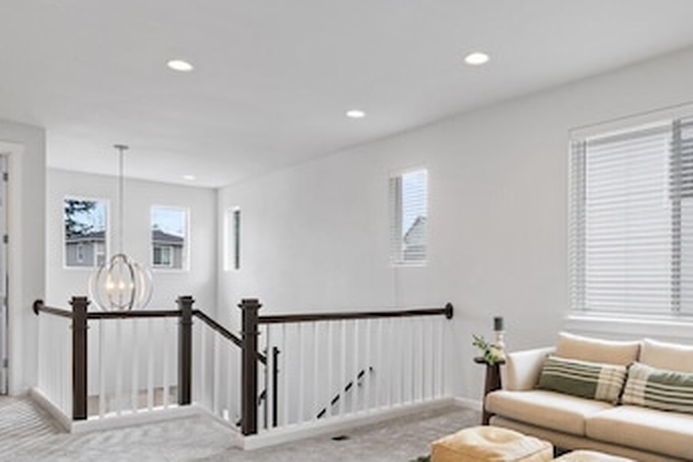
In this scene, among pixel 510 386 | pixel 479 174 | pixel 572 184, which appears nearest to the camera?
pixel 510 386

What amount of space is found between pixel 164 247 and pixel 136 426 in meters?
5.21

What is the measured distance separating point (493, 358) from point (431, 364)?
126cm

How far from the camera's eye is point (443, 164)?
5487mm

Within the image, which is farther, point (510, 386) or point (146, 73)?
point (146, 73)

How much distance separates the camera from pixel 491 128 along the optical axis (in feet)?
16.4

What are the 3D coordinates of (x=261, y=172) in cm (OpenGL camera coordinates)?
(-112, 77, -831)

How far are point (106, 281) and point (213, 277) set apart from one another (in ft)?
10.9

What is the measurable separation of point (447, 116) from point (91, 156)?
179 inches

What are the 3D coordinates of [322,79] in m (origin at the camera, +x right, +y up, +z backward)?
(-0.15, 1.14, -4.60)

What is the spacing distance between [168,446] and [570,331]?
303cm

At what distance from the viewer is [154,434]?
4.22 metres

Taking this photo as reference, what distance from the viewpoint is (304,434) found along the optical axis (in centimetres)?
410

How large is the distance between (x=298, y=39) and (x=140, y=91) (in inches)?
70.9

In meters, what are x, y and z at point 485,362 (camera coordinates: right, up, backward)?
(1.03, -0.96, -3.98)

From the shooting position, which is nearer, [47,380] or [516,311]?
[516,311]

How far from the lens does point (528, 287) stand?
454 cm

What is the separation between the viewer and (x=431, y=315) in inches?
202

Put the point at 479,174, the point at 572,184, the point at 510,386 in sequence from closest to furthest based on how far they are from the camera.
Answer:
the point at 510,386
the point at 572,184
the point at 479,174

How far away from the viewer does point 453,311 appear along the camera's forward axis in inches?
205

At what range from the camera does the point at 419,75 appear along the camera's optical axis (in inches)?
174

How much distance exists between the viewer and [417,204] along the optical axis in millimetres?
5895

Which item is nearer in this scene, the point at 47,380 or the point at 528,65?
the point at 528,65
